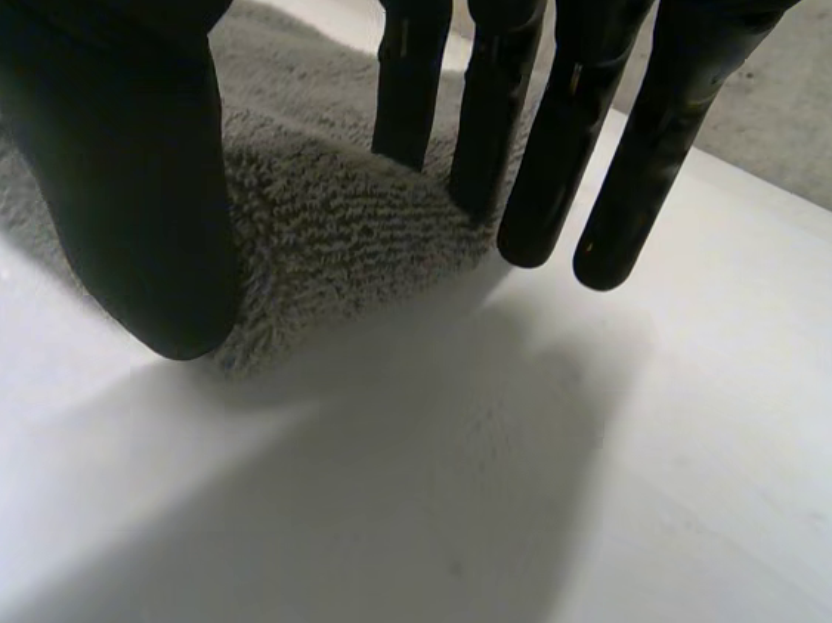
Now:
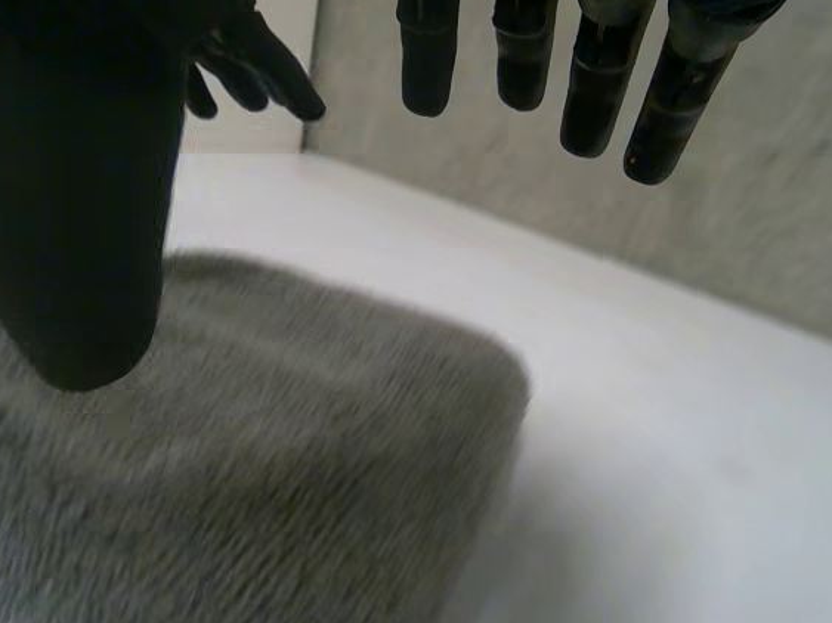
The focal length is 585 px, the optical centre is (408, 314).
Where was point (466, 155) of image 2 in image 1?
out of view
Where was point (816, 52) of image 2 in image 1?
out of view
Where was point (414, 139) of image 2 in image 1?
out of view
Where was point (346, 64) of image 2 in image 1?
out of view
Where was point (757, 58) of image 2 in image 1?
out of view
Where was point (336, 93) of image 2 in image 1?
out of view
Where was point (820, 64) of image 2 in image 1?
out of view
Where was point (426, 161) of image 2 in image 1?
out of view
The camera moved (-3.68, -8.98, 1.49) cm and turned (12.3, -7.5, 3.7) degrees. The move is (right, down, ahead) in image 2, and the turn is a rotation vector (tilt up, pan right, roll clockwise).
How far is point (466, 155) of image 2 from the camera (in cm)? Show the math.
In image 1: out of view, so can't triangulate
Estimated depth ≈ 78.2 cm
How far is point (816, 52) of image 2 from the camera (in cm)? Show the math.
In image 1: out of view, so can't triangulate
Estimated depth ≈ 52.2 cm
